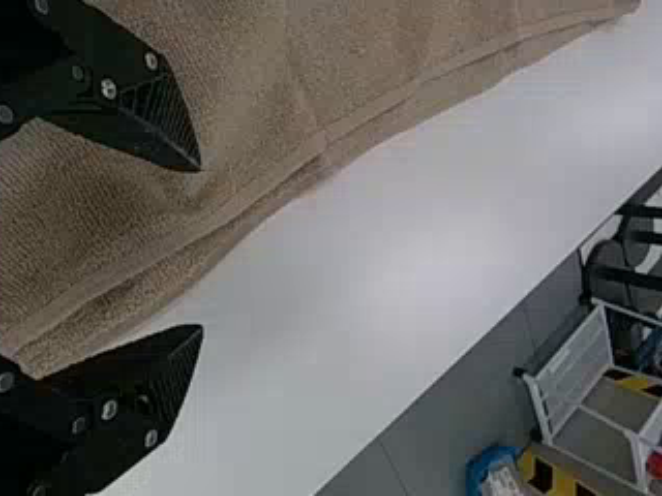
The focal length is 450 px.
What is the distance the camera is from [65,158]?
0.204 metres

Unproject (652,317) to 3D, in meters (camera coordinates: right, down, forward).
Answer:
(1.716, 0.371, 2.255)

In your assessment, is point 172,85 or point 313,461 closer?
point 172,85

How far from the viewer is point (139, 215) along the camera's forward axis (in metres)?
0.228

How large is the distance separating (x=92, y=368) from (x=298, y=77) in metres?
0.184

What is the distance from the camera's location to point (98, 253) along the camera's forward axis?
0.221 m

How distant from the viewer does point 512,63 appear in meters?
0.352

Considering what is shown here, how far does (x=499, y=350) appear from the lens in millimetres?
1732

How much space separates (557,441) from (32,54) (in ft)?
7.366

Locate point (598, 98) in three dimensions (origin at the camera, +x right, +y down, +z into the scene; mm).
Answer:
(268, -150, 427)

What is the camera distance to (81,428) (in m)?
0.131

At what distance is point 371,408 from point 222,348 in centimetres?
12.9

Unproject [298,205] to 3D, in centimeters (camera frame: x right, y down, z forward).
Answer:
(-2.0, -2.7, 28.5)

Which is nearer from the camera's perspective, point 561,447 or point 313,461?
point 313,461

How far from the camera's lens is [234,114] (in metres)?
0.241

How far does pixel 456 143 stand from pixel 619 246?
83.34 inches

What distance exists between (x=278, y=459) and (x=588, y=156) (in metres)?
0.398

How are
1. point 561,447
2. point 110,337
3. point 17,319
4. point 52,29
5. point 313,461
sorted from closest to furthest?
point 52,29
point 17,319
point 110,337
point 313,461
point 561,447

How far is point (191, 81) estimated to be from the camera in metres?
0.225

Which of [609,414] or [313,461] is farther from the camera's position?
[609,414]

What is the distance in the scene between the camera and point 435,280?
1.158 ft

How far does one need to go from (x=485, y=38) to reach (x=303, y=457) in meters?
0.331

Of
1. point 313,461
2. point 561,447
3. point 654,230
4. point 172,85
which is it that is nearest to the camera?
point 172,85
